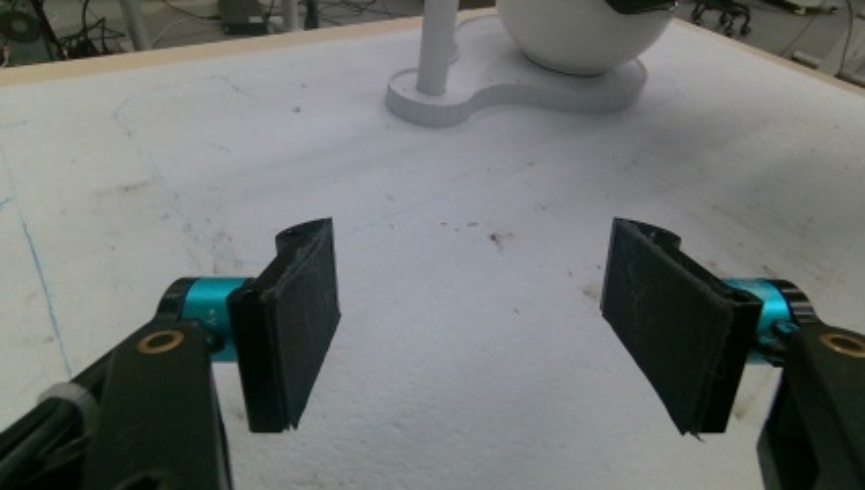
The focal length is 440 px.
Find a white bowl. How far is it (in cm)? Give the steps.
Pixel: (574, 35)
Endpoints: (513, 37), (657, 37)
Span in the image = 657 - 513 = 144 px
True span ~ 10.3 cm
Distance from the camera = focal length * true span / span in the image = 440 * 10.3 / 144 = 31.5 cm
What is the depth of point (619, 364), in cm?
17.3
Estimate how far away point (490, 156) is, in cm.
27.2
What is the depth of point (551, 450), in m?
0.144
